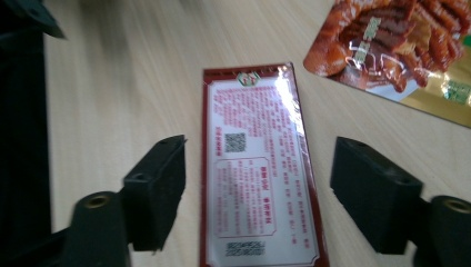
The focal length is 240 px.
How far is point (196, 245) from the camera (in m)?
0.13
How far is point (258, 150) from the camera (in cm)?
13.0
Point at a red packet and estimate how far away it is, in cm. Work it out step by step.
Position in the image: (262, 224)
Endpoints: (203, 165), (310, 165)
Apparent span = 310 - 203 = 107 px
Real span: about 5.6 cm
Distance from the camera = focal length * real span / apparent span = 240 * 5.6 / 107 = 12.6 cm
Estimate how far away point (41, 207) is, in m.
0.25
